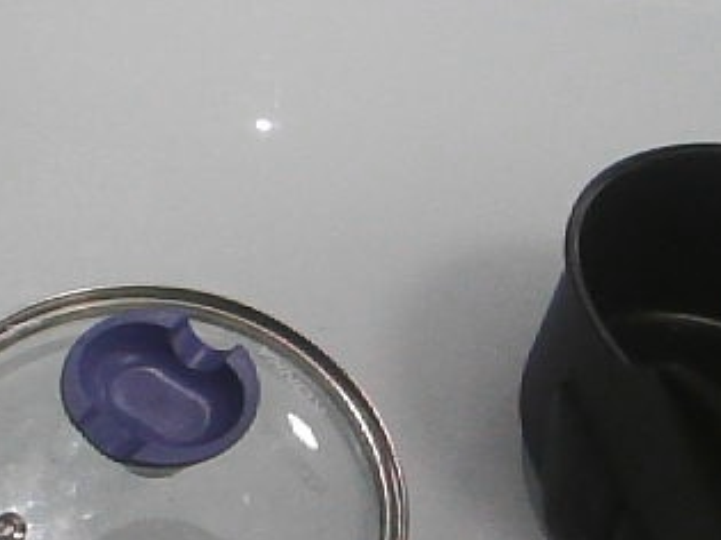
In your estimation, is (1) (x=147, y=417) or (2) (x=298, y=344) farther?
(2) (x=298, y=344)

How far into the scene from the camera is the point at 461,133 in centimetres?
57.4

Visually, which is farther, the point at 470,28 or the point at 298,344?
the point at 470,28

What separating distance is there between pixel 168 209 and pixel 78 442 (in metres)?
0.13

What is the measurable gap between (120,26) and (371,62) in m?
0.14

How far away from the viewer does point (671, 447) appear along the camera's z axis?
98 mm

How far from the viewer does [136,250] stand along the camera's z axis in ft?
1.54

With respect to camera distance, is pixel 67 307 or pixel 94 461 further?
pixel 67 307

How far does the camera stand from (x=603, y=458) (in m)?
0.10

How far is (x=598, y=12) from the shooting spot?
2.283 feet

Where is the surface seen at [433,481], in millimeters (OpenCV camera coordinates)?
(25, 75, 413)

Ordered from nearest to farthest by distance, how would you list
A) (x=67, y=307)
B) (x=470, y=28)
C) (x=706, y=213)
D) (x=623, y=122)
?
(x=67, y=307)
(x=706, y=213)
(x=623, y=122)
(x=470, y=28)

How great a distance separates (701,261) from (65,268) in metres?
0.26

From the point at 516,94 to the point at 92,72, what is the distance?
226 mm

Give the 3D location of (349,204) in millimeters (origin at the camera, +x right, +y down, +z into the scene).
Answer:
(-5, -30, 516)

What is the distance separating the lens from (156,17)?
1.978 ft

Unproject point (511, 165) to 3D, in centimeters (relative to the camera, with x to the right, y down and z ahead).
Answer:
(7.4, -5.2, 56.2)

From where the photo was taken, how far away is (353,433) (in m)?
0.42

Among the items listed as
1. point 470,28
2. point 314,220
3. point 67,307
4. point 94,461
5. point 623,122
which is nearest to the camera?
point 94,461

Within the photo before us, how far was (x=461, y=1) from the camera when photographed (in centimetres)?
67.6

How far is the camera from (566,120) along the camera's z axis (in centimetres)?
60.1

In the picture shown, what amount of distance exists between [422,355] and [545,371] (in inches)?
2.52
